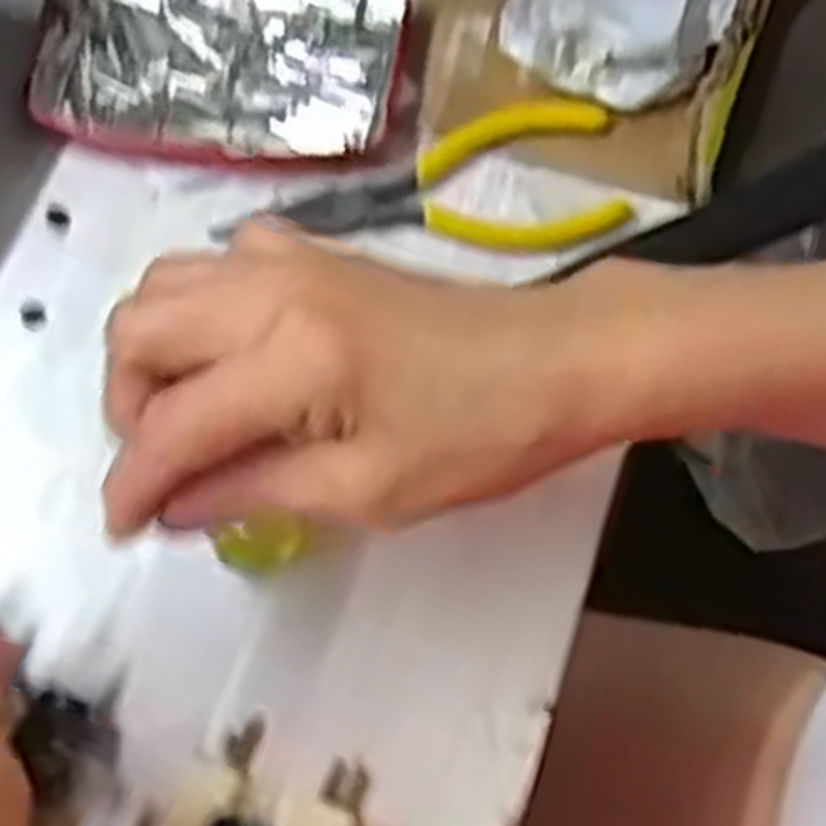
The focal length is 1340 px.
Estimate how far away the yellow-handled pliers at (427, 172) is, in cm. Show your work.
Opposite edges: (283, 223), (614, 118)
Physical size across the view ≈ 11.0 cm
Size in pixels = √((614 - 283)² + (223 - 118)²) = 347 px
Distance from the camera = focal length · physical size / size in pixels = 1340 · 11.0 / 347 = 42.5 cm
